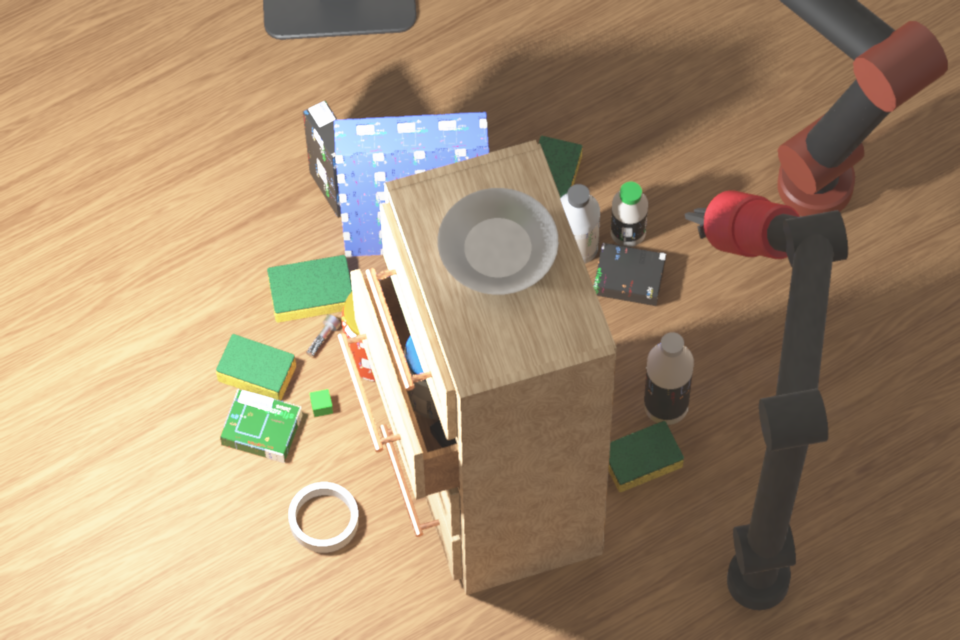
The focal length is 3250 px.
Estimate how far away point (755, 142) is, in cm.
458.5
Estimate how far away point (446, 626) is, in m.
4.260
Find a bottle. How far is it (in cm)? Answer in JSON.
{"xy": [629, 215], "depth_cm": 443.6}
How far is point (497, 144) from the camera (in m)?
4.587
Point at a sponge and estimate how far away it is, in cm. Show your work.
Location: (309, 288)
Opposite edges: (306, 261), (315, 315)
Span in pixels = sqrt((315 - 306)^2 + (315 - 261)^2) = 55 px
True span: about 7.7 cm
Distance from the camera = focal length * true span / span in pixels = 3250 * 7.7 / 55 = 455.0 cm
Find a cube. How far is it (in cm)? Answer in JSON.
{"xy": [321, 403], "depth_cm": 437.8}
